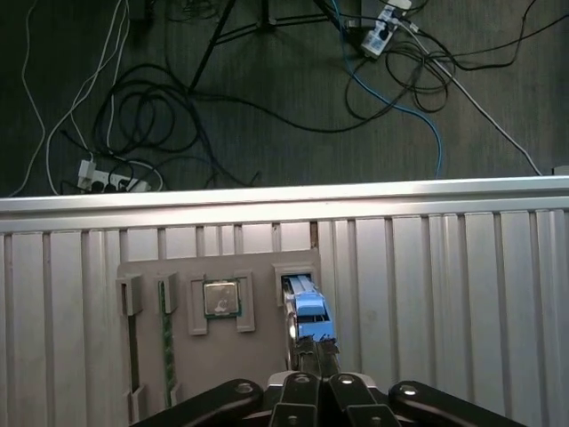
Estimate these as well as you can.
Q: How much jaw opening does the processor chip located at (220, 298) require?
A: 34 millimeters
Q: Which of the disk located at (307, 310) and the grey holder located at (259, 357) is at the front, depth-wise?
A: The disk
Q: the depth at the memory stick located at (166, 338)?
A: 333 millimeters
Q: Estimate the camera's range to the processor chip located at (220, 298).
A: 342 millimeters
